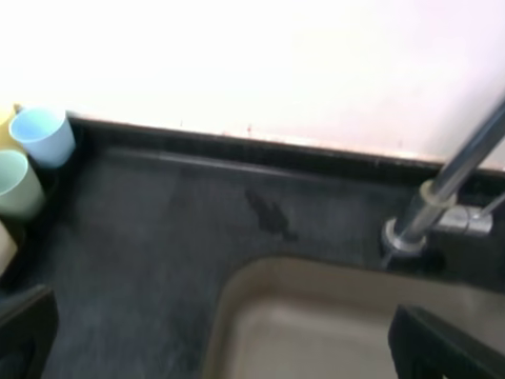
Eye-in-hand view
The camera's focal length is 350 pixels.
Question: Must the jaws be moved left so they line up with the faucet? (yes/no)
Answer: No

Question: Along the approach vector, what's the offset from the TCP to the faucet? No need to be exact.
Answer: 26cm

